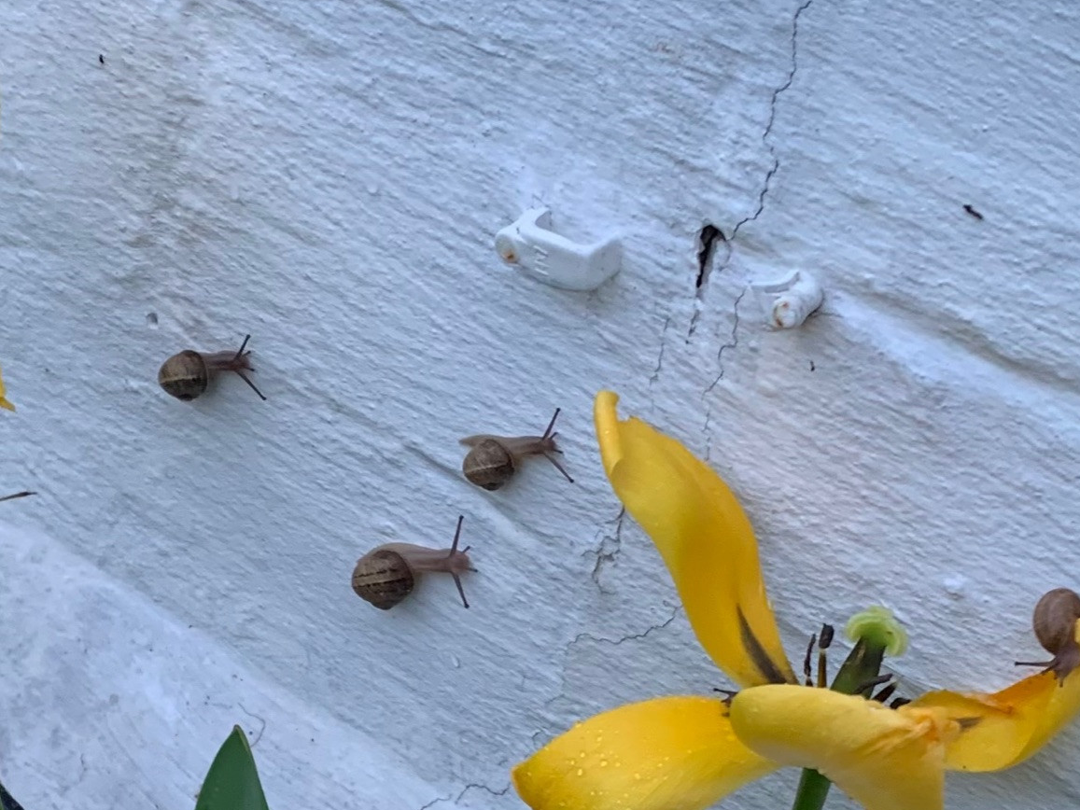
What is the real-world size of the broken white plastic piece @ x=558, y=254 at its longest? (in metres) Roughly 0.025 m.
